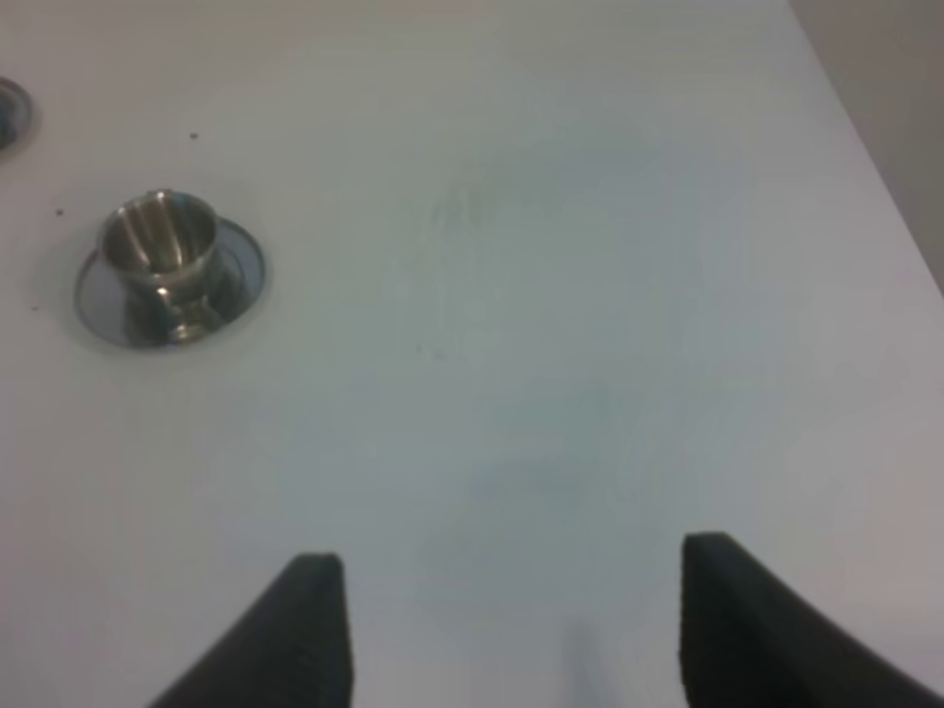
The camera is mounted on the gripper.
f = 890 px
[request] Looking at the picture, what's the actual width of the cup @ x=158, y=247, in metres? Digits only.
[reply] 0.050
